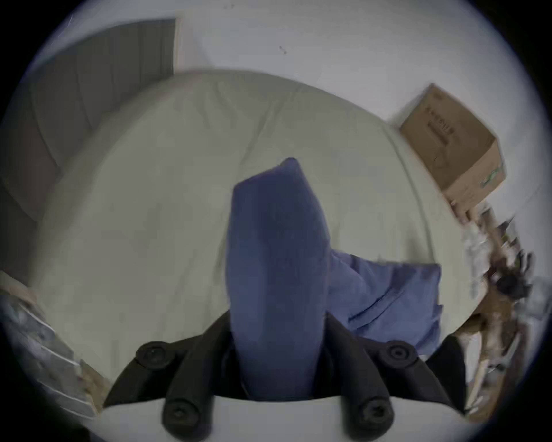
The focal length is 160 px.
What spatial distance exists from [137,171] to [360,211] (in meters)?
0.425

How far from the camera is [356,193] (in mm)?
300

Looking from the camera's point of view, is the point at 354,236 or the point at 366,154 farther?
the point at 366,154

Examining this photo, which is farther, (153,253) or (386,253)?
(386,253)

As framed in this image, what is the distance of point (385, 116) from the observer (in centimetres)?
77.7

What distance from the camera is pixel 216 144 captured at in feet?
0.932

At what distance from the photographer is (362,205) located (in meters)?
0.288

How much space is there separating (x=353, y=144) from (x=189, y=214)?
1.475 feet

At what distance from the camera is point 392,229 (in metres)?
0.278

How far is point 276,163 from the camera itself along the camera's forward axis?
0.947 feet

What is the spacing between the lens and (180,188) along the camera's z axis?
226mm

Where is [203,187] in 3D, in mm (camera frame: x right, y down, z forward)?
(-113, -53, 234)

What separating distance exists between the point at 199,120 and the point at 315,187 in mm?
315

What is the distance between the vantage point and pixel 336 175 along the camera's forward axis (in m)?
0.311

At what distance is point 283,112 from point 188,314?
512mm

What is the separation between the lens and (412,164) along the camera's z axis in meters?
0.494

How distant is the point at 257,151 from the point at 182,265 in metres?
0.236

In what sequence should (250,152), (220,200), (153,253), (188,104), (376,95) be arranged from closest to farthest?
(153,253) → (220,200) → (250,152) → (188,104) → (376,95)

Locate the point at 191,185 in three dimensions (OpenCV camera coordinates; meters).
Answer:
(-0.132, -0.057, 0.232)

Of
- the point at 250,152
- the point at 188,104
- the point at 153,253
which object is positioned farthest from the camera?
the point at 188,104

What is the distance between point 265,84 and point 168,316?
797mm

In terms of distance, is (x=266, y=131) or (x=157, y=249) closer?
(x=157, y=249)

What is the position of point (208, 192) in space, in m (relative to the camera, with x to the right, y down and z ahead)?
(-0.103, -0.044, 0.232)
